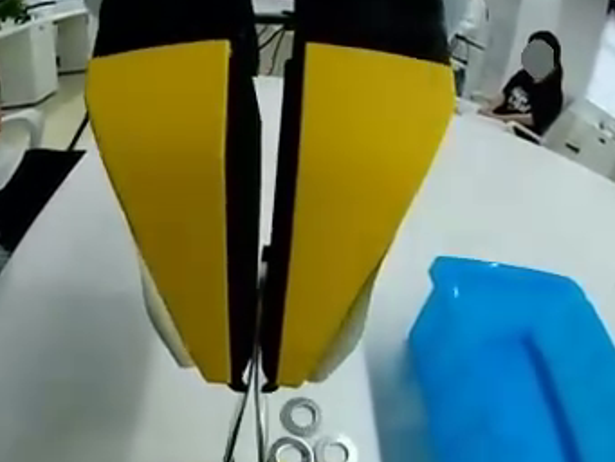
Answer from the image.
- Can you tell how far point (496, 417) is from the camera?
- 169 mm
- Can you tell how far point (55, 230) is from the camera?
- 221 mm
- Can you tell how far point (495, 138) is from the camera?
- 631 mm
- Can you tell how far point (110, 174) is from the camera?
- 44 mm
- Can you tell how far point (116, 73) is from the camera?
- 42 mm
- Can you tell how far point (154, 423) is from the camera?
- 136 mm
